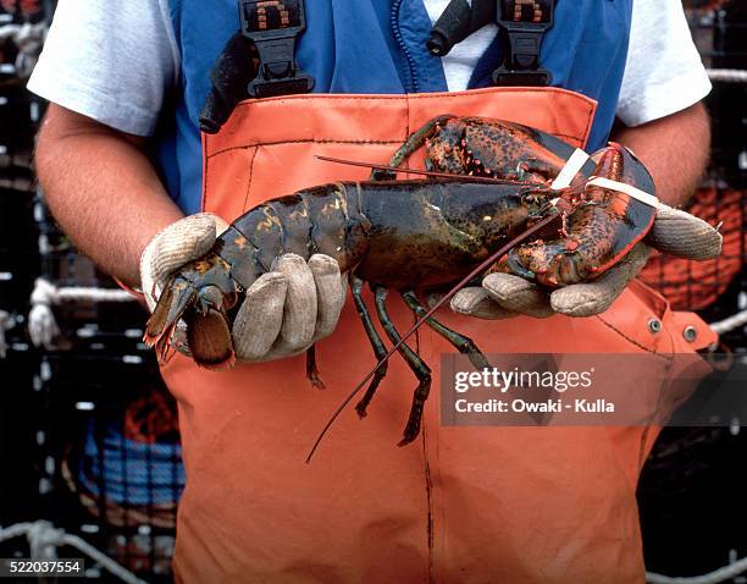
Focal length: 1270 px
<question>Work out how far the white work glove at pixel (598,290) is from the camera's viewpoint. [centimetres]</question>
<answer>98.1</answer>
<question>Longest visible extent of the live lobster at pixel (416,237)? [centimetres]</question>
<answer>42.5</answer>
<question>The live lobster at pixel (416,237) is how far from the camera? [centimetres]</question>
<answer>105.3</answer>
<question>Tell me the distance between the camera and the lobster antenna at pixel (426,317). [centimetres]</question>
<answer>103.6</answer>
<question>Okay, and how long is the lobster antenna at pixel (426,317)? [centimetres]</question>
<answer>29.4</answer>
